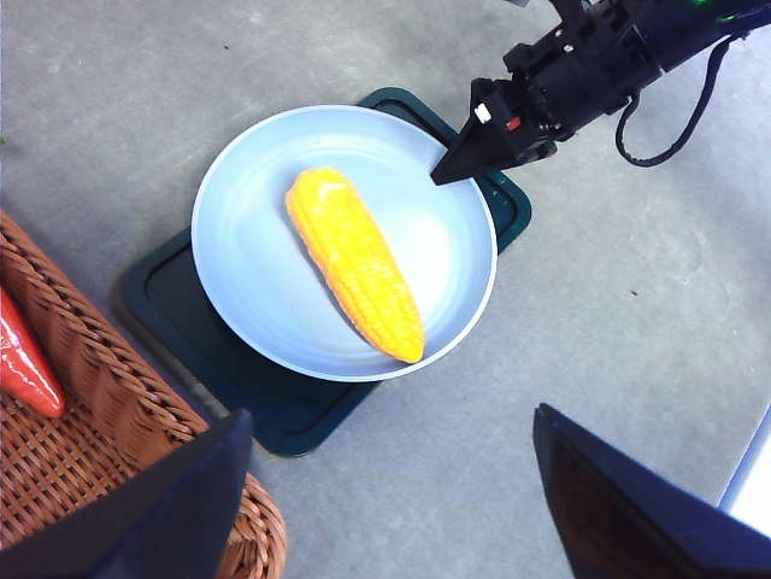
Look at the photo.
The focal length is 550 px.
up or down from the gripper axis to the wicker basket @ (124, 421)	Down.
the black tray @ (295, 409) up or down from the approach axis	Down.
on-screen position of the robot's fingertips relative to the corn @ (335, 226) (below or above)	Below.
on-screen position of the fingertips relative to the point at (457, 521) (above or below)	Above.
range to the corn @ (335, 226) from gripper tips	257 mm.
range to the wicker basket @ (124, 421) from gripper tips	225 mm.
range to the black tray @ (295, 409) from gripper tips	232 mm.
